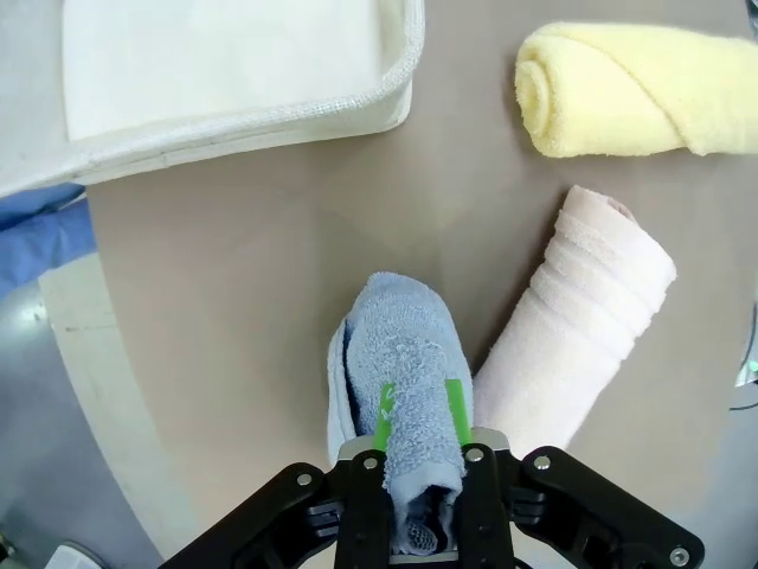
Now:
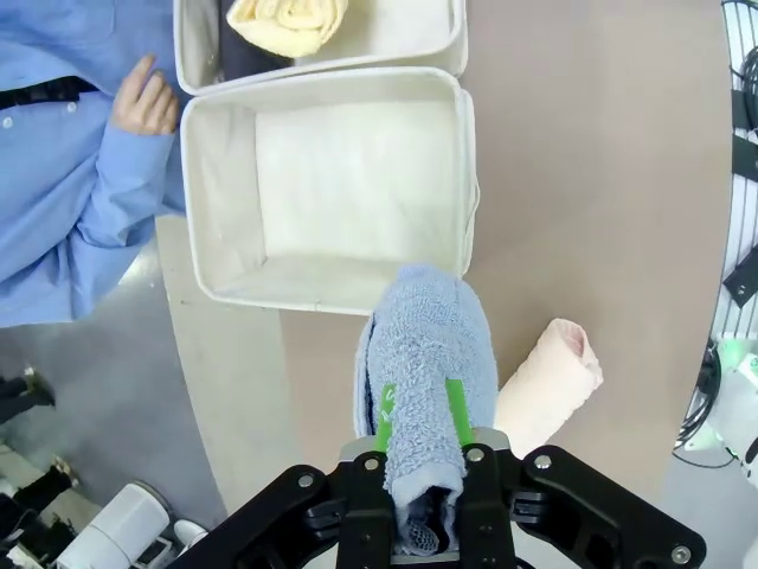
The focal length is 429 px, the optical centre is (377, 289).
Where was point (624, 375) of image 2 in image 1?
[680, 277]
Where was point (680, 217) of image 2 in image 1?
[706, 31]
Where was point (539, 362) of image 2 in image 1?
[576, 253]
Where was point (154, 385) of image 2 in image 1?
[58, 433]
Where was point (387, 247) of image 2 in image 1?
[260, 96]
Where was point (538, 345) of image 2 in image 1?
[561, 230]
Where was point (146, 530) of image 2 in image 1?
out of view
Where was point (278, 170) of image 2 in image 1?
[89, 24]
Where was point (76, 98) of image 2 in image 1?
out of view
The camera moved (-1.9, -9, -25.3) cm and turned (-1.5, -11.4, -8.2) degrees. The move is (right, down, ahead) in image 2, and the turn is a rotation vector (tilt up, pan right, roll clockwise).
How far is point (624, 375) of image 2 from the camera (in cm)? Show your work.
Match in image 1: (680, 277)
Lens distortion: too large to triangulate
Depth by eye ≈ 49.5 cm
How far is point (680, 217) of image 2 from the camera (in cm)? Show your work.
Match in image 1: (706, 31)
Lens distortion: too large to triangulate
Depth by eye ≈ 41.6 cm
